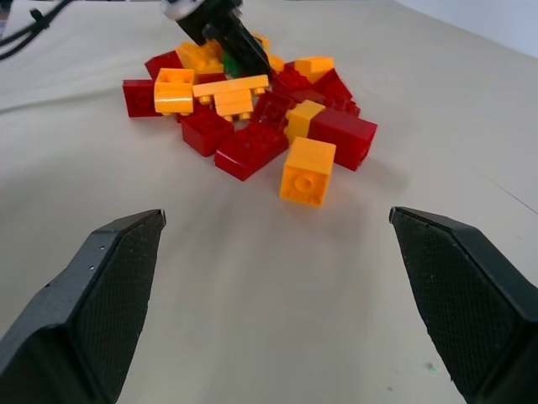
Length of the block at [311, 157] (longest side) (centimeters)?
about 4.4 cm
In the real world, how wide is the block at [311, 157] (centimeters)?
about 3.0 cm
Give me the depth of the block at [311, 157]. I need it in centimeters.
about 22.4 cm
